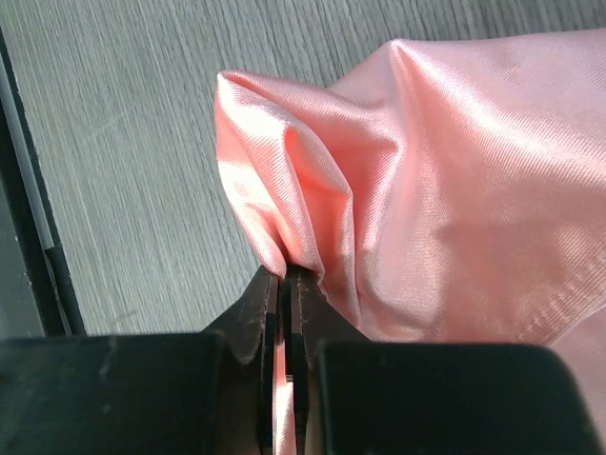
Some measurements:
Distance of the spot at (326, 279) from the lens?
132 mm
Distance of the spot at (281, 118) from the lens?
99 mm
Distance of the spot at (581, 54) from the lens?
102 mm
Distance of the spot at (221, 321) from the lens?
93 mm
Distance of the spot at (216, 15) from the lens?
159 mm
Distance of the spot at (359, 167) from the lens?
122 mm
